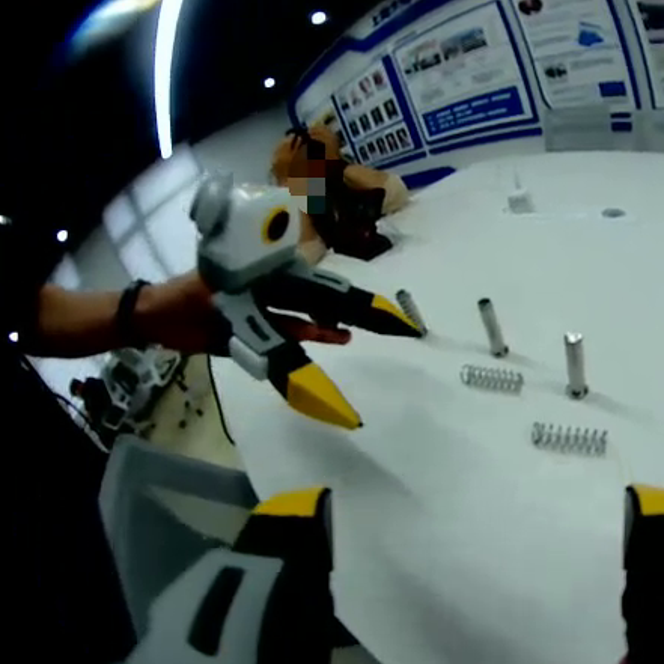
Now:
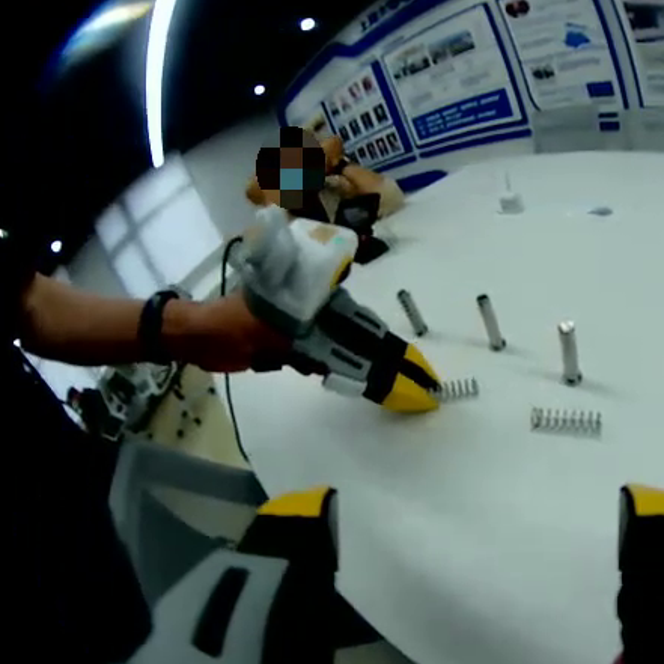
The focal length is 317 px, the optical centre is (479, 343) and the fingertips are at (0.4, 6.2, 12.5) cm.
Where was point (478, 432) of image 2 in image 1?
[477, 444]
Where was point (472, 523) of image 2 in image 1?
[470, 534]
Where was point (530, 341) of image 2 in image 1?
[534, 349]
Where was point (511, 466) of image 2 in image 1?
[509, 482]
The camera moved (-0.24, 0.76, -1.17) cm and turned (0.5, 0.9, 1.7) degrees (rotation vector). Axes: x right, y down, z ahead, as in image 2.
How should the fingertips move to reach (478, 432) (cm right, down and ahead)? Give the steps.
Match in image 1: (477, 444)
Lens distortion: small
Corrected for the turn = (477, 444) rotated by (-0.5, -0.9, -1.7) degrees = (475, 447)
Shift in y = 447 - 432 = 15 px
Pixels from centre = 447 - 343 = 104 px
Depth = (focal length * move down - pixels from centre * move ahead) / shift = (317 * 0.76 - 104 * (-1.17)) / 15 = (240.92 - (-121.68)) / 15 = 362.6 / 15 = 24.2 cm
Right of the camera ≈ -0.1 cm
Down from the camera ≈ 7.1 cm
From the fingertips = (right, down, depth) - fingertips = (-0.1, 7.1, 24.2) - (0.4, 6.2, 12.5) = (-0.5, 0.9, 11.7) cm
Between the fingers? no
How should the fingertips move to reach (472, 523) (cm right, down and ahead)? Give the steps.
Match in image 1: (470, 534)
Lens distortion: too large to triangulate
Depth by eye ≈ 18.6 cm
Right of the camera ≈ -0.5 cm
Down from the camera ≈ 12.0 cm
From the fingertips = (right, down, depth) - fingertips = (-0.5, 12.0, 18.6) - (0.4, 6.2, 12.5) = (-0.9, 5.8, 6.1) cm
Between the fingers? no
